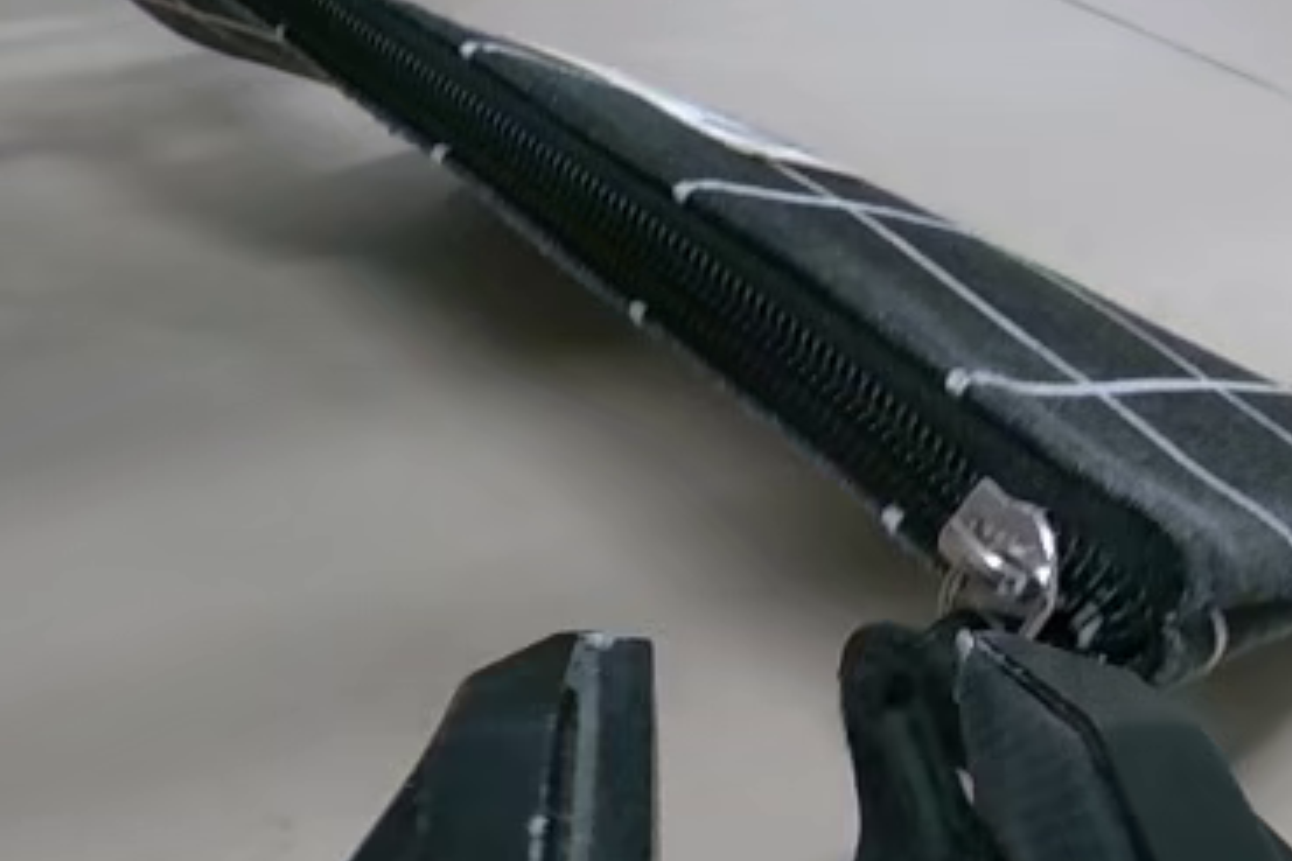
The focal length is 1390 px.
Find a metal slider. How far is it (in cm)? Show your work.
Pixel: (999, 558)
Endpoints: (944, 535), (1054, 570)
Span in the image = √((1054 - 944)² + (570 - 535)²) = 115 px
Real span ≈ 1.1 cm
Distance from the camera = focal length × real span / span in the image = 1390 × 1.1 / 115 = 13.3 cm
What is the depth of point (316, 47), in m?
0.206
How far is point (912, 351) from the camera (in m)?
0.138
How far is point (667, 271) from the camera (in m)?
0.160
